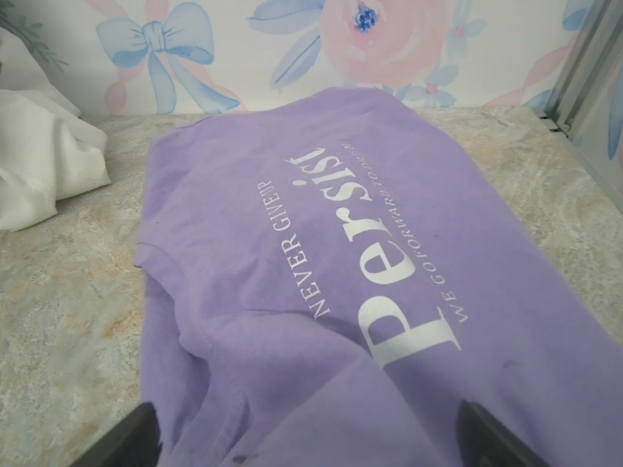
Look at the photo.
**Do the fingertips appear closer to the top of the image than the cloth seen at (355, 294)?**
No.

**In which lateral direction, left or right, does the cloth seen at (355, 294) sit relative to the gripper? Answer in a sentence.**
Horizontally, the cloth seen at (355, 294) is offset from the gripper to the right.

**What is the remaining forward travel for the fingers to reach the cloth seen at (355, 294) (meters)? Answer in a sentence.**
For the fingertips to be even with the cloth seen at (355, 294), the arm must advance 0.083 m.

